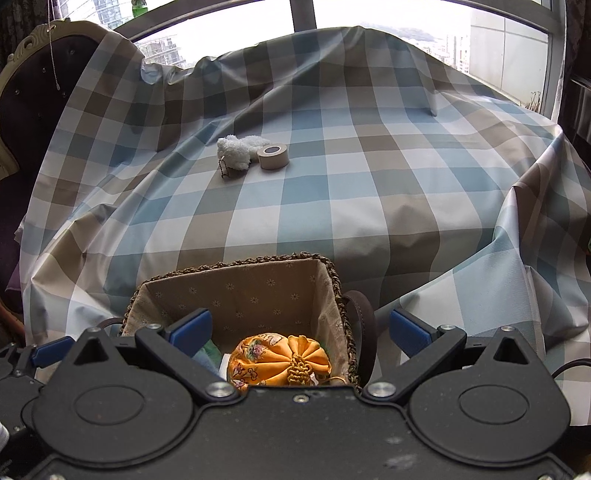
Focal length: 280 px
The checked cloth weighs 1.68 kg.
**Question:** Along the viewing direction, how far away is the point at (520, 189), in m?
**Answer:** 0.25

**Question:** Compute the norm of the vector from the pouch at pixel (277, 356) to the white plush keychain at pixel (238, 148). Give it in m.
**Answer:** 0.32

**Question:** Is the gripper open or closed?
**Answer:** It is open

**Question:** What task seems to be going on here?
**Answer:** The robot seems to be putting small items into a basket or taking them out.

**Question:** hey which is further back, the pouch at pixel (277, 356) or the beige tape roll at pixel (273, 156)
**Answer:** beige tape roll

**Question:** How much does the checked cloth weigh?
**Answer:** 1.68 kg

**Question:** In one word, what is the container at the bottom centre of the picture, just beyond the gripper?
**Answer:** Basket

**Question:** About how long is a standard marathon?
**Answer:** About 42 kilometres

